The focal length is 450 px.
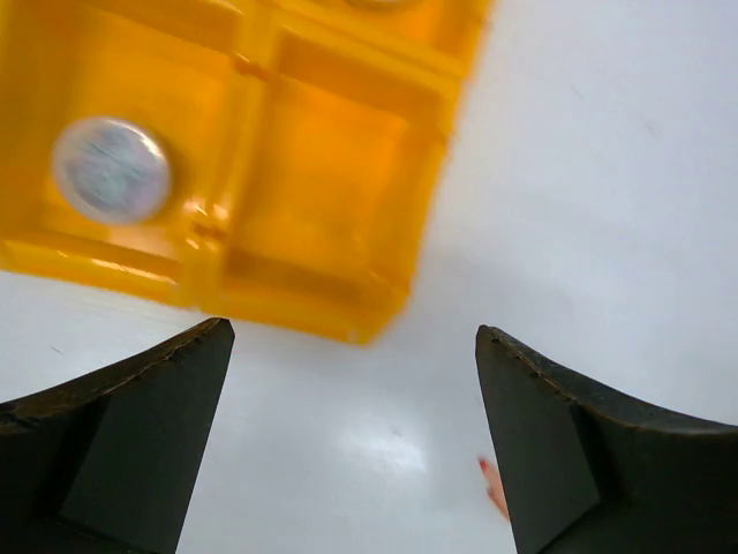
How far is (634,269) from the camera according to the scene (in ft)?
1.340

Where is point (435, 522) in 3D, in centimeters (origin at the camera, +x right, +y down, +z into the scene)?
(5.8, 21.2, 39.6)

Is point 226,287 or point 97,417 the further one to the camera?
point 226,287

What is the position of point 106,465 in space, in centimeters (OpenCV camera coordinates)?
(-4.8, 3.3, 8.1)

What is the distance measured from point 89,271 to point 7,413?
222 millimetres

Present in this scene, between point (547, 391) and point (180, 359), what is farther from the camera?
point (180, 359)

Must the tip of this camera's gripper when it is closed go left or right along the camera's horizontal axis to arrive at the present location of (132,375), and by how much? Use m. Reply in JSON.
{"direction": "left", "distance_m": 0.044}

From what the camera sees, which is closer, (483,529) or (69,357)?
(69,357)

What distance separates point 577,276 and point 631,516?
363mm

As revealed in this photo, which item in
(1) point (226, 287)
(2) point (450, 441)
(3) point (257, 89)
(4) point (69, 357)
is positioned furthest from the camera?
(2) point (450, 441)

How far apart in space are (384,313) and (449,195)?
12.4cm

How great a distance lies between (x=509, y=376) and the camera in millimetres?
113

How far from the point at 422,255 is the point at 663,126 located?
249mm

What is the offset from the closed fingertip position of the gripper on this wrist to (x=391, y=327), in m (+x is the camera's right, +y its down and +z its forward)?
(0.024, 0.020, 0.210)

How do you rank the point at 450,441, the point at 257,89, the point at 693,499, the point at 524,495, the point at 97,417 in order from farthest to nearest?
1. the point at 450,441
2. the point at 257,89
3. the point at 524,495
4. the point at 97,417
5. the point at 693,499

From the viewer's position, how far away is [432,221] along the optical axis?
35.5 cm

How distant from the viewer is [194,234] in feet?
0.795

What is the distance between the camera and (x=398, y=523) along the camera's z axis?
38.7 cm

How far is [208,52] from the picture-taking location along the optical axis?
297 mm

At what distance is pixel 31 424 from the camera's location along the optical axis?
6.5 centimetres

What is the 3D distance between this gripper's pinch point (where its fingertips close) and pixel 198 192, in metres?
0.140

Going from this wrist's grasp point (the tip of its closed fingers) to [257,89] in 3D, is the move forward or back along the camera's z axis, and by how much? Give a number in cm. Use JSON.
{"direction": "forward", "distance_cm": 8.9}

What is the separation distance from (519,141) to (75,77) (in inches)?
12.39

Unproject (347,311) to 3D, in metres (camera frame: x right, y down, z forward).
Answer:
(-0.015, 0.021, 0.323)

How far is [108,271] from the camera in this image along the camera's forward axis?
26.6cm

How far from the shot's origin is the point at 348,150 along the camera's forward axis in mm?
330

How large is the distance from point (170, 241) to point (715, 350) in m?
0.508
